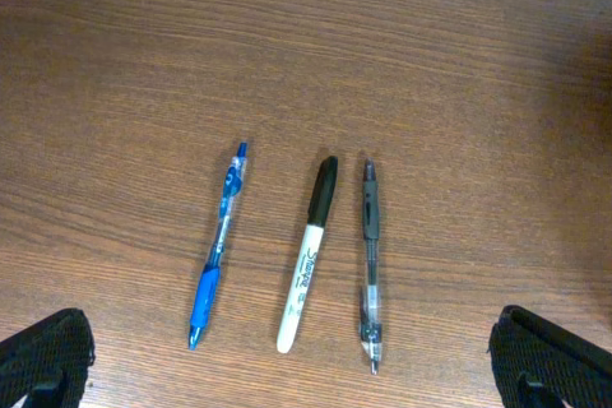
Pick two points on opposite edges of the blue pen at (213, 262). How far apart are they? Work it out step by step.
True size ≈ 14.3 cm
Opposite edges: (192, 349), (243, 143)
Size in pixels = sqrt((243 - 192)^2 + (349 - 143)^2) = 212 px
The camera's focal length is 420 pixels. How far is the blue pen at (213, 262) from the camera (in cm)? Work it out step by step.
Distance from the camera = focal length * true size / size in pixels = 420 * 14.3 / 212 = 28.3 cm
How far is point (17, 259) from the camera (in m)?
0.288
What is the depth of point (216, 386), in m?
0.276
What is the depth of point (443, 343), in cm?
28.0
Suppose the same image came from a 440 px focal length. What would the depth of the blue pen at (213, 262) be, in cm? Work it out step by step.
Distance from the camera = focal length * true size / size in pixels = 440 * 14.3 / 212 = 29.7 cm
